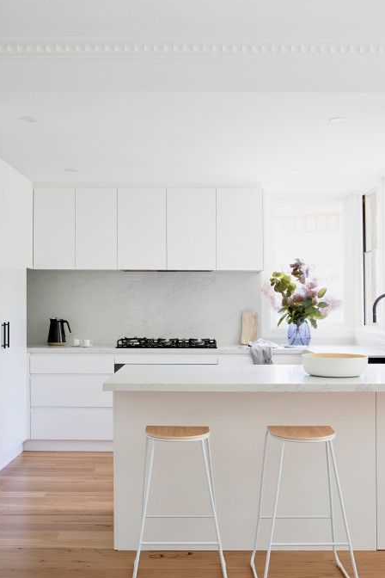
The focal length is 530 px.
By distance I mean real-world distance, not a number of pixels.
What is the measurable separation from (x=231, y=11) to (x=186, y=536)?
2.65 metres

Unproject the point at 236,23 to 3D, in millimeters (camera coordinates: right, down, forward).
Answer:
(224, -1338, 2720)

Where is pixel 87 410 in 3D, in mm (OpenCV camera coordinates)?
(-947, 1095, 4803)

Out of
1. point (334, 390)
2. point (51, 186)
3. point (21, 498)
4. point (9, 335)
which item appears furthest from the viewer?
point (51, 186)

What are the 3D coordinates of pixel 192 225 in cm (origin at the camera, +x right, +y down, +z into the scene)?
(0, -60, 508)

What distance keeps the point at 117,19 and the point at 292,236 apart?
3358mm

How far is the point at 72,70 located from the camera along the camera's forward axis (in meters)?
2.93

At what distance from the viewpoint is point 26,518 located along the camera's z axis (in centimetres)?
325

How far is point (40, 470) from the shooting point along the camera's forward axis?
4.23 metres

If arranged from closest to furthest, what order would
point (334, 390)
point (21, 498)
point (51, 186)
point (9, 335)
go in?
point (334, 390)
point (21, 498)
point (9, 335)
point (51, 186)

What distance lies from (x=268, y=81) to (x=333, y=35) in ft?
1.32

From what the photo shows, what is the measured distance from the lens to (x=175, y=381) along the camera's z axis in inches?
102

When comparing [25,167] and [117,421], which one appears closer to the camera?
[117,421]

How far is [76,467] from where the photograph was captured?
169 inches

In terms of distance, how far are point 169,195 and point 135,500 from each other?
303cm

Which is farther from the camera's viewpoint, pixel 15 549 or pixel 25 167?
pixel 25 167

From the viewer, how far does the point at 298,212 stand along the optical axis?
5634mm

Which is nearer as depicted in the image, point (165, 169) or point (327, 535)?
point (327, 535)

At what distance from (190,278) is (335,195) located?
1.75 meters

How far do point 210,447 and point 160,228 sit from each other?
8.85 ft

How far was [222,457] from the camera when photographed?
111 inches

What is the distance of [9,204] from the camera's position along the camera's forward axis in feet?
14.4

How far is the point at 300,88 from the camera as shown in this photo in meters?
2.93
